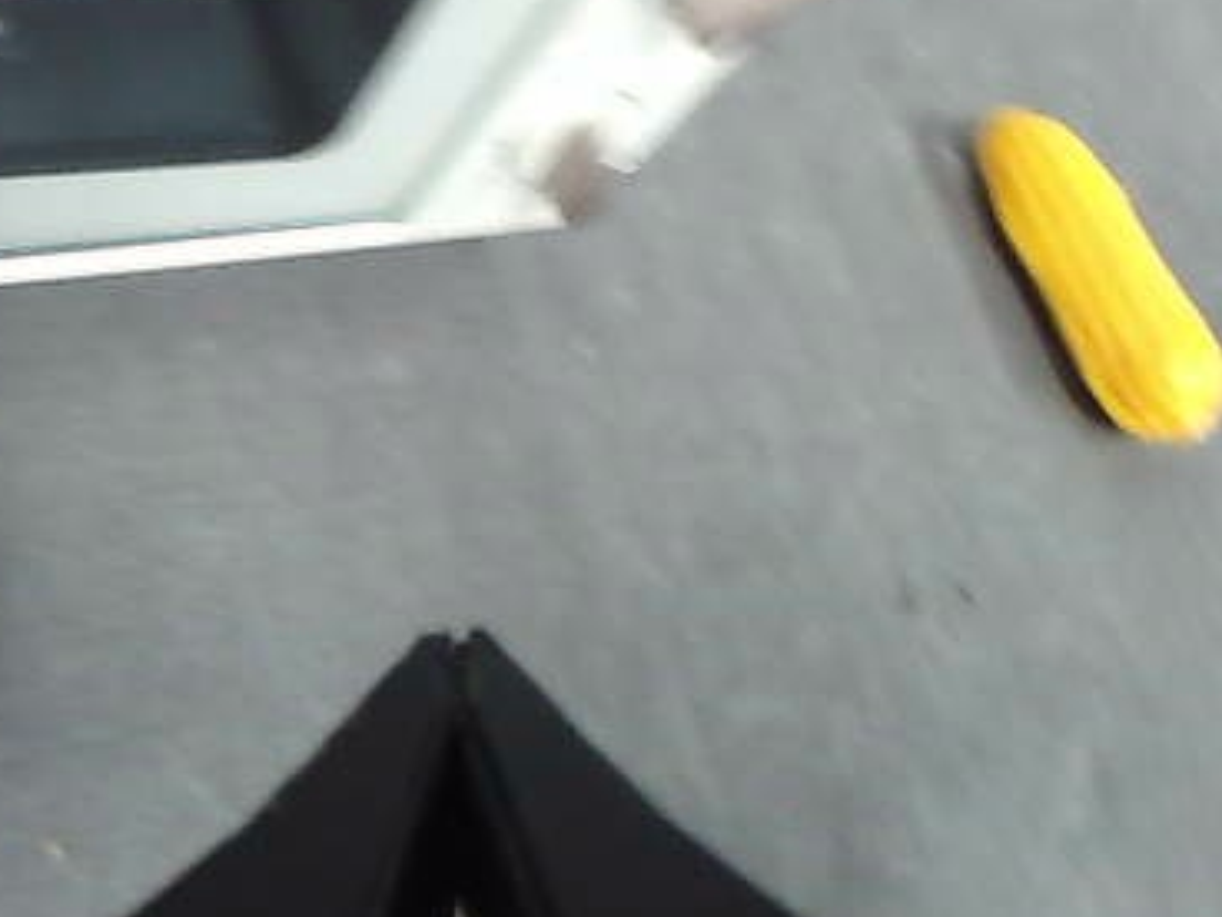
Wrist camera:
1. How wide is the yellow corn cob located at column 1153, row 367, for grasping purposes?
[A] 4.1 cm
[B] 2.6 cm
[A] 4.1 cm
